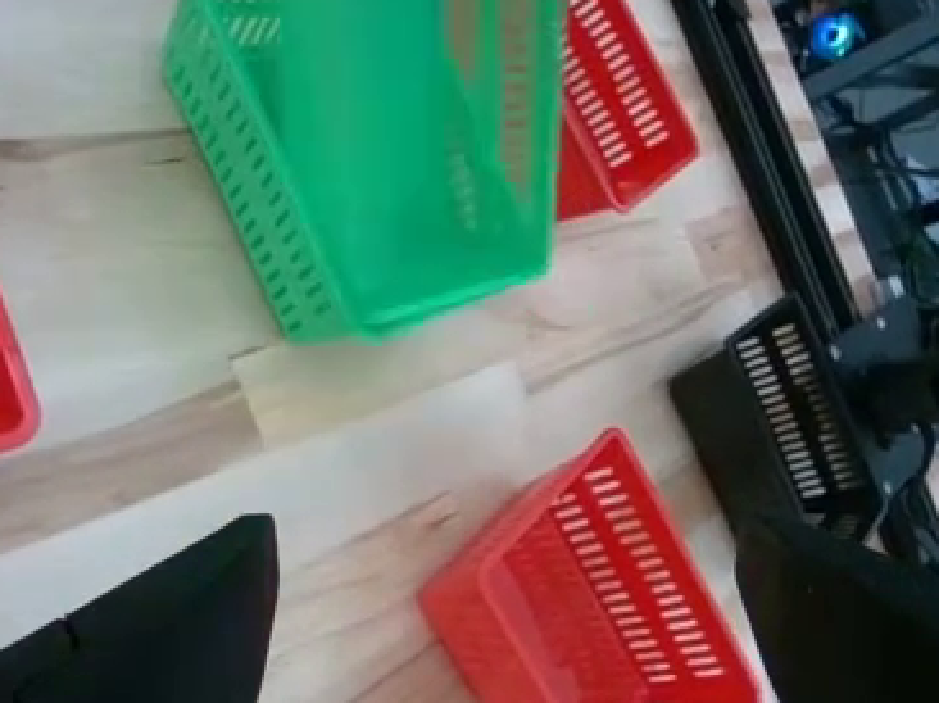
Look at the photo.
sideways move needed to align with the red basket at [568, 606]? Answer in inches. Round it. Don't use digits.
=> two inches right
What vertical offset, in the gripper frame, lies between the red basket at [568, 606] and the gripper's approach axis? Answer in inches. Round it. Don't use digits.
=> seven inches down
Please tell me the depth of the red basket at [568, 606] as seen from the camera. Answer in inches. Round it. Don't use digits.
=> sixteen inches
